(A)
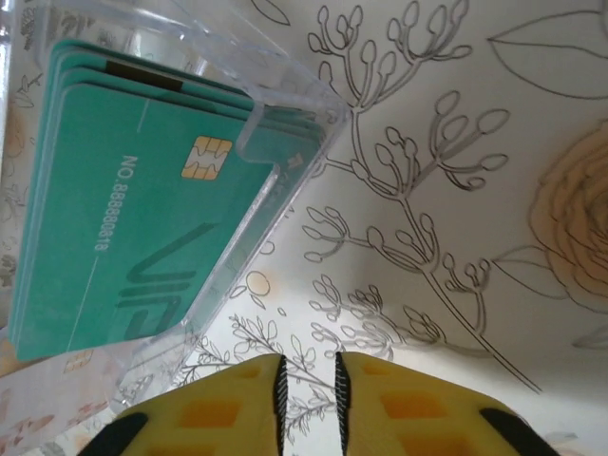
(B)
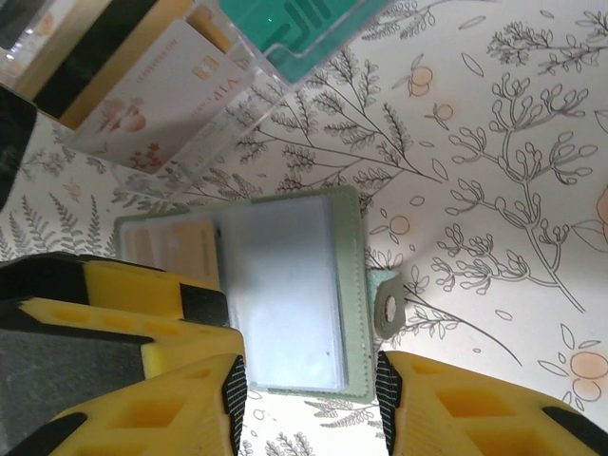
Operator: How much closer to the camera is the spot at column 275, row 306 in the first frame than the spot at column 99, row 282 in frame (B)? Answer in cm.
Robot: 3.5 cm
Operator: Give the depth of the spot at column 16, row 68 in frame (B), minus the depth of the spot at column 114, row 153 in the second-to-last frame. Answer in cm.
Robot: 10.2 cm
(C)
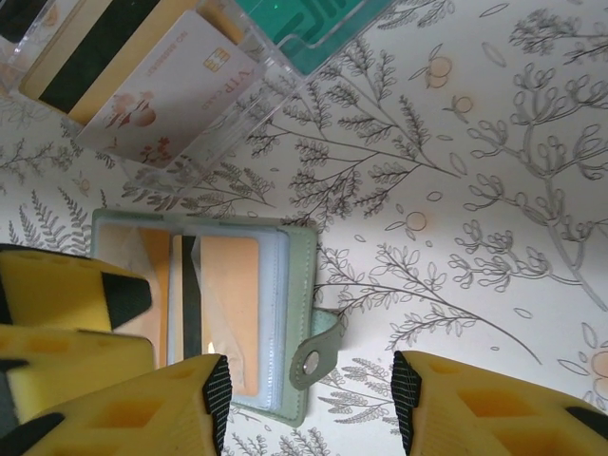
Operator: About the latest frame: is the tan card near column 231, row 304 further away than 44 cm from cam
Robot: no
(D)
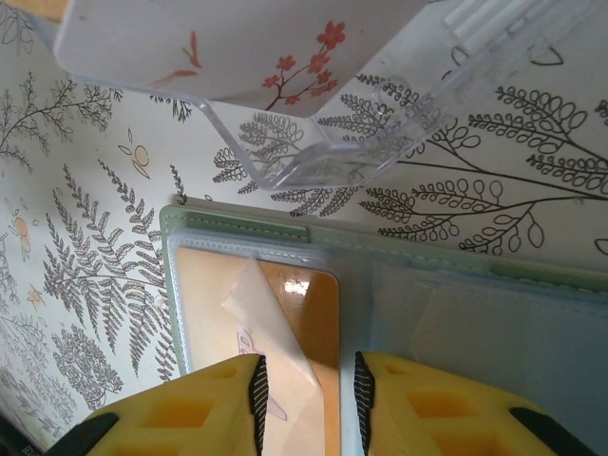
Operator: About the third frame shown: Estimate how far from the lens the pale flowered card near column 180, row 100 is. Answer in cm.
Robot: approx. 18.5 cm
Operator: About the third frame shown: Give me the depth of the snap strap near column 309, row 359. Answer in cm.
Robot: approx. 16.1 cm
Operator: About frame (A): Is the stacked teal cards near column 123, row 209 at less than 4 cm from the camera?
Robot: no
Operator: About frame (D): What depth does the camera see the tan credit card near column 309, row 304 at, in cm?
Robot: approx. 9.5 cm
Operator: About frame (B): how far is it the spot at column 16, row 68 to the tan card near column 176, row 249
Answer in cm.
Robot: approx. 11.2 cm
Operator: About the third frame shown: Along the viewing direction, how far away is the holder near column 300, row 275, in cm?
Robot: approx. 19.2 cm
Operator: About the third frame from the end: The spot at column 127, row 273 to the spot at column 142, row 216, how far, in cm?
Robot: approx. 8.3 cm
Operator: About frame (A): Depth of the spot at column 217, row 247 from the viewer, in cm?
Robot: approx. 10.4 cm
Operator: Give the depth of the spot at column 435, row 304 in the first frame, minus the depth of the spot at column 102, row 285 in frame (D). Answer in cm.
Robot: -7.7 cm
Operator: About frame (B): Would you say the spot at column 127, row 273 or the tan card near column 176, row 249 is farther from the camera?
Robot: the tan card near column 176, row 249
